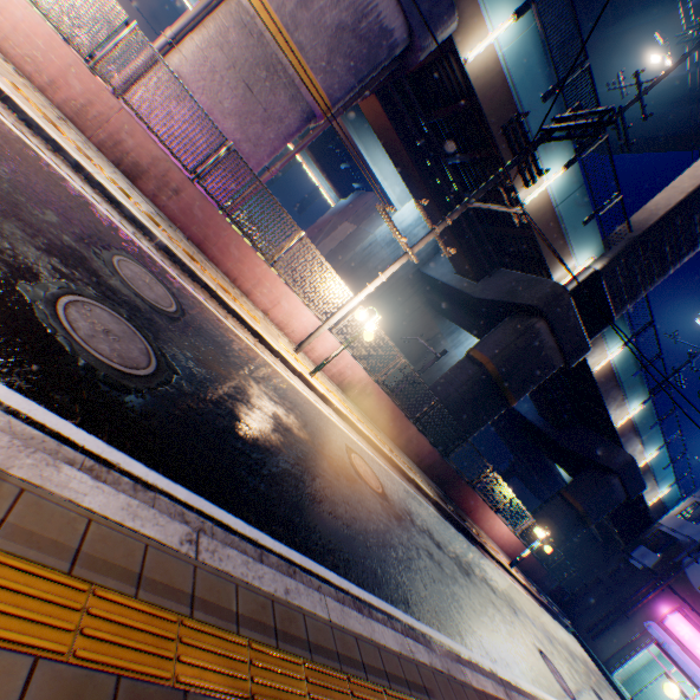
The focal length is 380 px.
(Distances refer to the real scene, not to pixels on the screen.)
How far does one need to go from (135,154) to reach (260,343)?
478 cm

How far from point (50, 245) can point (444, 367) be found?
2523 cm

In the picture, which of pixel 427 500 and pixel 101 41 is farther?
pixel 427 500

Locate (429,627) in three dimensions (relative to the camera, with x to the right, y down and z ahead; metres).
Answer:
(1.13, 3.89, 5.16)

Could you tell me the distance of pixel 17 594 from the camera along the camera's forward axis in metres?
1.52

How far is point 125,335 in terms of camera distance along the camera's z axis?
13.6ft

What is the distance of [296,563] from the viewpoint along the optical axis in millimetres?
3650

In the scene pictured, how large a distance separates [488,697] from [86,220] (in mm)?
8325

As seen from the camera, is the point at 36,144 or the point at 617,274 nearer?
the point at 36,144

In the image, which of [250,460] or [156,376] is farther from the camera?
[250,460]

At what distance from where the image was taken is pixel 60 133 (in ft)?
22.5

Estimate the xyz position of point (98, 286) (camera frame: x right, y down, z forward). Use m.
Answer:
(-2.86, -0.71, 4.43)

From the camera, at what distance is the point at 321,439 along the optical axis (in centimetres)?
737

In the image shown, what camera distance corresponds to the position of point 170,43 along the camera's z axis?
9.37 m

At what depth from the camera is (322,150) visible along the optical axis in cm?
2972

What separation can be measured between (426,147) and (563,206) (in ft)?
19.3

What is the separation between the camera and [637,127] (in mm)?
23507

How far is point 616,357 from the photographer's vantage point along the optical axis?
1885cm

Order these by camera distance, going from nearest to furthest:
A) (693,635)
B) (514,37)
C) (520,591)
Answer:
1. (514,37)
2. (520,591)
3. (693,635)

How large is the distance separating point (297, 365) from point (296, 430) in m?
3.10

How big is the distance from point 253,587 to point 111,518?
110 centimetres

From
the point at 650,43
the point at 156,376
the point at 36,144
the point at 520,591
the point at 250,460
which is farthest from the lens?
the point at 650,43

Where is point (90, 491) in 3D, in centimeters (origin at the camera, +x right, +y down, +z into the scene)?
(-145, 79, 214)
